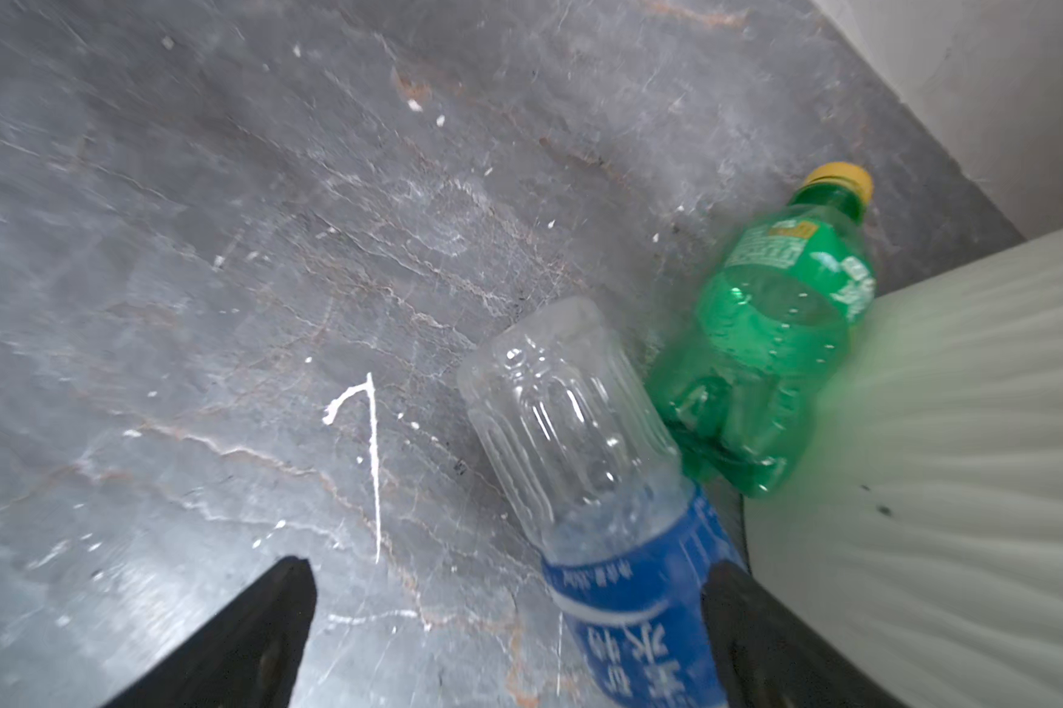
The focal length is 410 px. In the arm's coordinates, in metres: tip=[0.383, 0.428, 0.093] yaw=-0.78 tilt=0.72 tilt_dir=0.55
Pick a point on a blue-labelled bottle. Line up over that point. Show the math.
Blue-labelled bottle: pixel (621, 524)
Going straight down, the gripper lands at: (463, 519)
Gap right in the image ≈ 0.040 m
Gap up in the image ≈ 0.005 m
Image right, in the arm's axes = (cos(yaw), sin(yaw)) = (cos(-0.78), sin(-0.78)) = (0.711, -0.703)
Image up, in the arm's axes = (-sin(yaw), cos(yaw)) = (0.703, 0.711)
Move = gap right × image right + gap up × image up = 0.040 × (0.711, -0.703) + 0.005 × (0.703, 0.711) = (0.032, -0.025) m
Goal = tip + move = (0.383, 0.428) + (0.032, -0.025) = (0.415, 0.403) m
Distance to move = √(0.032² + (-0.025)²) = 0.041 m
Lined up before moving (within 0.02 m)? 0.041 ≥ 0.02, so no
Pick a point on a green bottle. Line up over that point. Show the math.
Green bottle: pixel (734, 383)
Going straight down, the gripper lands at: (463, 519)
Gap right in the image ≈ 0.090 m
Gap up in the image ≈ 0.048 m
Image right, in the arm's axes = (cos(yaw), sin(yaw)) = (cos(-0.78), sin(-0.78)) = (0.711, -0.703)
Image up, in the arm's axes = (-sin(yaw), cos(yaw)) = (0.703, 0.711)
Move = gap right × image right + gap up × image up = 0.090 × (0.711, -0.703) + 0.048 × (0.703, 0.711) = (0.098, -0.029) m
Goal = tip + move = (0.383, 0.428) + (0.098, -0.029) = (0.481, 0.399) m
Distance to move = √(0.098² + (-0.029)²) = 0.102 m
Lined up before moving (within 0.02 m)? 0.102 ≥ 0.02, so no
